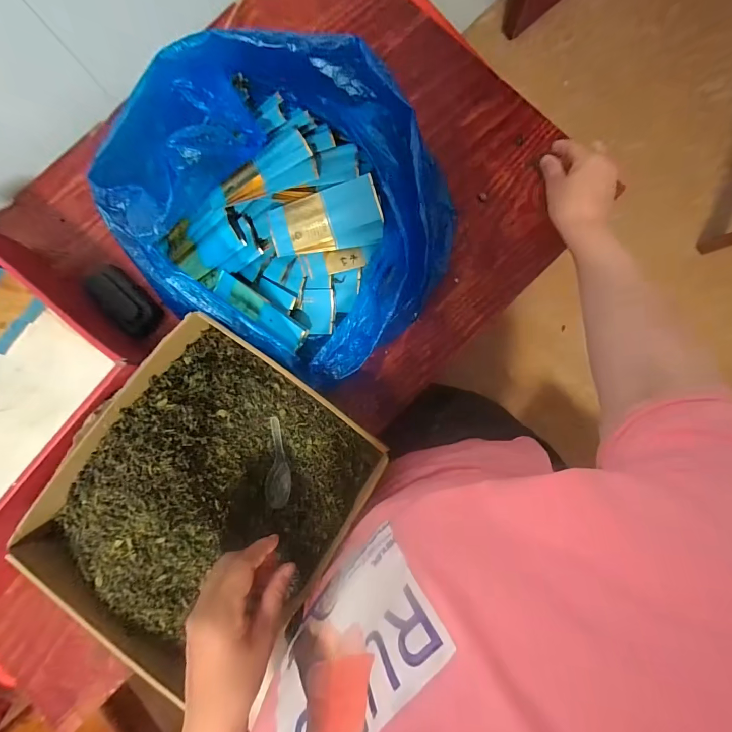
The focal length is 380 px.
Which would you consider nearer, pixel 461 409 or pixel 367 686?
pixel 367 686

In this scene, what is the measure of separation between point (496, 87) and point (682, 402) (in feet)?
1.625

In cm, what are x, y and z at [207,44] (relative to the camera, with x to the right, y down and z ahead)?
(-16.4, -33.3, 39.1)

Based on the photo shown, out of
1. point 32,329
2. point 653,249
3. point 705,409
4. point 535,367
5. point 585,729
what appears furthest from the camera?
point 653,249

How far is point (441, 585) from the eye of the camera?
22.1 centimetres

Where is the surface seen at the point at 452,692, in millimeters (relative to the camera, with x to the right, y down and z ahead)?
(42, 157, 181)

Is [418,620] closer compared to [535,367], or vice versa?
[418,620]

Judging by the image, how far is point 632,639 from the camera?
0.153m

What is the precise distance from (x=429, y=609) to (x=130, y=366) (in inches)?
14.70

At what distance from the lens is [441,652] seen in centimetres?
19.9

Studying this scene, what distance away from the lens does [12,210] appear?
50.5 centimetres

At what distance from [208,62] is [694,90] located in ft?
4.790

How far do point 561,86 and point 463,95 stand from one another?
841 millimetres

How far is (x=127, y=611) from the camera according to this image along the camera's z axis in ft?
1.294

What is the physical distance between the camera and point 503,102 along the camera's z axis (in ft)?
1.728

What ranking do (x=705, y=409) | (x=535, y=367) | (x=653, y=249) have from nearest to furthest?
(x=705, y=409)
(x=535, y=367)
(x=653, y=249)

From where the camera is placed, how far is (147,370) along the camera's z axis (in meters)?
0.427

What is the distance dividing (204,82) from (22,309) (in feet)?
1.189

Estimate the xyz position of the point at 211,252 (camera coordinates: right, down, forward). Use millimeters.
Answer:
(-189, -139, 462)

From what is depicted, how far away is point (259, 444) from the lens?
0.447 meters

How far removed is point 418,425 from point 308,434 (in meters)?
0.174

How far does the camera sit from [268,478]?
0.450 meters
